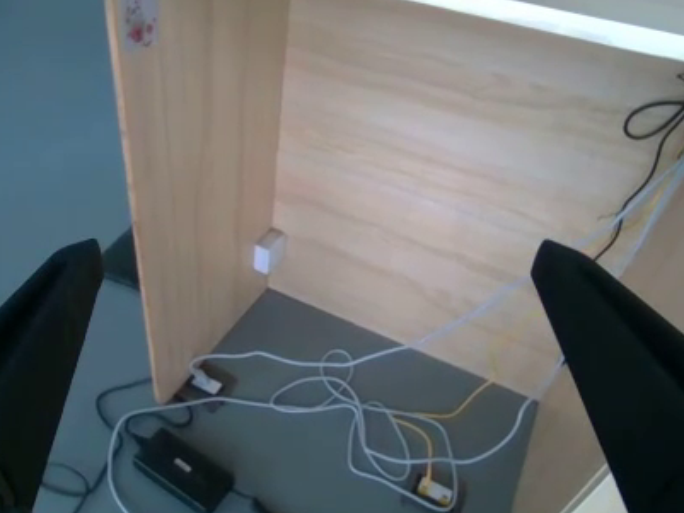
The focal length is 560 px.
Input: Estimate the camera's range to the surface at (x=498, y=358).
Output: About 1.353 m from the camera.
Input: Is the gap between the camera and the surface at (x=215, y=201) smaller than 0.5 m?
Output: Nope
Input: Depth of the surface at (x=96, y=403) minus depth of the surface at (x=457, y=4)?
Output: 0.707 m, approximately.
Input: Tell me the distance between the surface at (x=215, y=201) and the surface at (x=584, y=239).
Output: Best guess: 0.713 m.
Input: How far apart, point to point, are the surface at (x=498, y=358) and the surface at (x=96, y=403)?
Output: Around 0.940 m, point to point.
